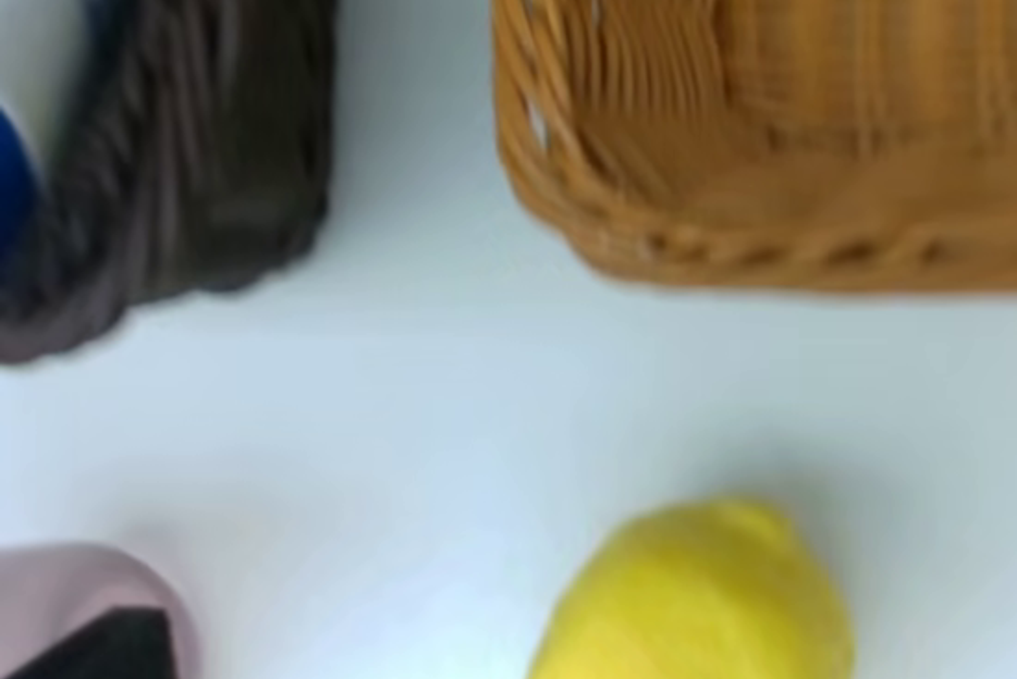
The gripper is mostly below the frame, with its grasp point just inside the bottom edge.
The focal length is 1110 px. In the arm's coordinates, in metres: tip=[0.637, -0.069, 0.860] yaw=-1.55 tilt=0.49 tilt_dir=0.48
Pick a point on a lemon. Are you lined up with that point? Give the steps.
Lemon: pixel (685, 666)
Spot straight below the gripper: (716, 570)
Offset right in the image ≈ -0.005 m
Offset up in the image ≈ -0.015 m
Image right, in the arm's axes = (cos(yaw), sin(yaw)) = (cos(-1.55), sin(-1.55)) = (0.021, -1.000)
Image up, in the arm's axes = (-sin(yaw), cos(yaw)) = (1.000, 0.021)
Move = offset right * image right + offset up * image up = -0.005 * (0.021, -1.000) + (-0.015) * (1.000, 0.021) = (-0.015, 0.005) m
Target = tip + move = (0.637, -0.069) + (-0.015, 0.005) = (0.622, -0.064) m
Length of the move = sqrt((-0.015)^2 + 0.005^2) = 0.016 m
Lined up (within 0.02 m)? 0.016 < 0.02, so yes
